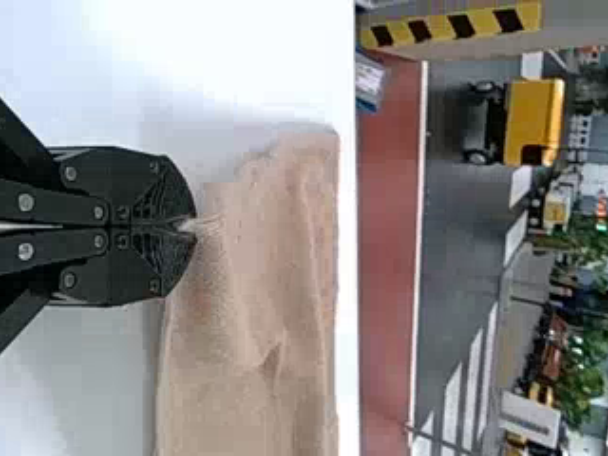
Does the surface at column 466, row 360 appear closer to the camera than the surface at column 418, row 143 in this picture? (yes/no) no
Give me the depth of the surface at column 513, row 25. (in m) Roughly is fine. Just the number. 1.6
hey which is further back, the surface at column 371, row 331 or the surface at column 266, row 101 surface at column 371, row 331
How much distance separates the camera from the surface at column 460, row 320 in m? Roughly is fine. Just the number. 4.5
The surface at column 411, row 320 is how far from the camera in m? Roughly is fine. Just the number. 3.2
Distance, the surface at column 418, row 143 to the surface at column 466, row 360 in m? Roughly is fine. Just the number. 3.3
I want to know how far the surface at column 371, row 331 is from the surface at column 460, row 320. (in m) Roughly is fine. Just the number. 2.3
